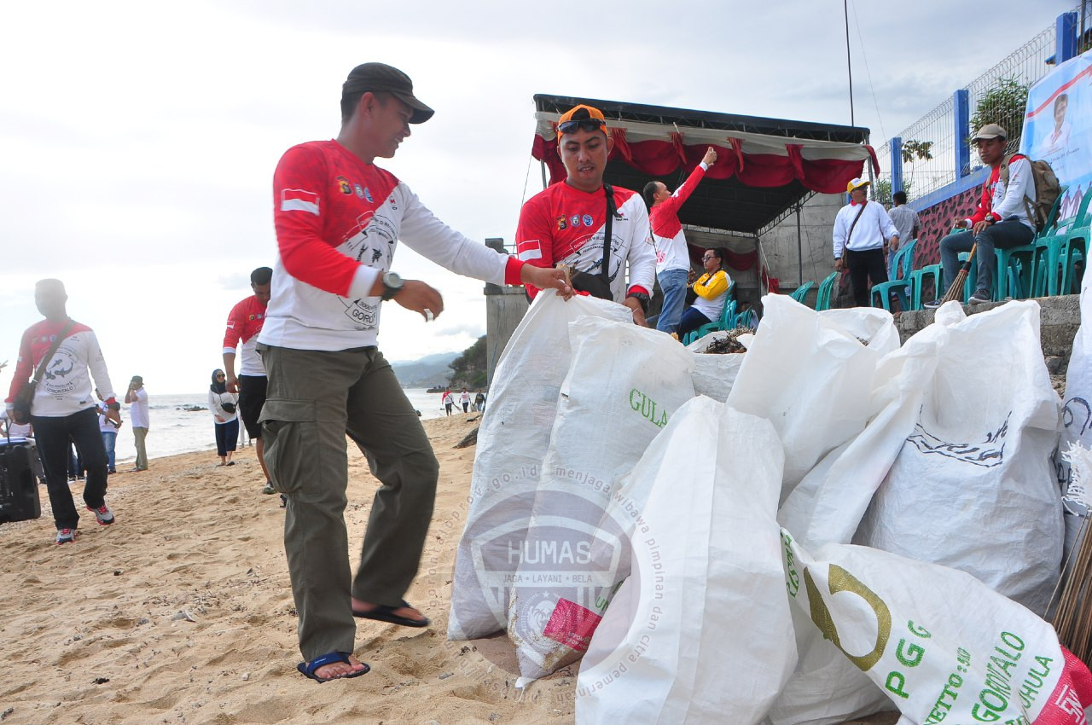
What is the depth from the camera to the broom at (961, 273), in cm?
433.6
